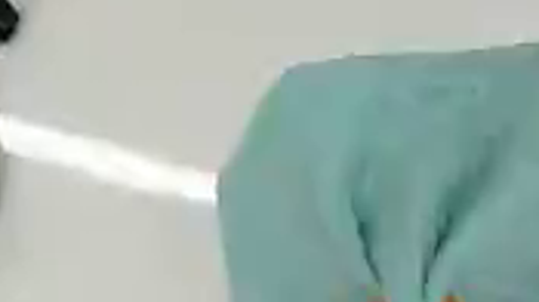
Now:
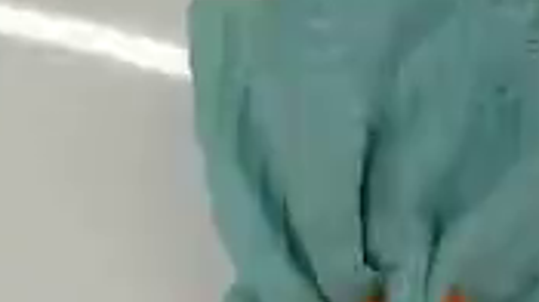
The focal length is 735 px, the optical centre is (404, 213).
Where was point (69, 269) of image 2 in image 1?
out of view
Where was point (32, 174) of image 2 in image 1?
out of view
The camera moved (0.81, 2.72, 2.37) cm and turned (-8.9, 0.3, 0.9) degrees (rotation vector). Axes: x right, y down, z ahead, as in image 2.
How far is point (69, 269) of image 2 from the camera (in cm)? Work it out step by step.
Same point in image 1: out of view, so can't triangulate
Depth by eye ≈ 22.8 cm
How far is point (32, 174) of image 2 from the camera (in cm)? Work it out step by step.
Same point in image 1: out of view, so can't triangulate
Depth by eye ≈ 23.8 cm
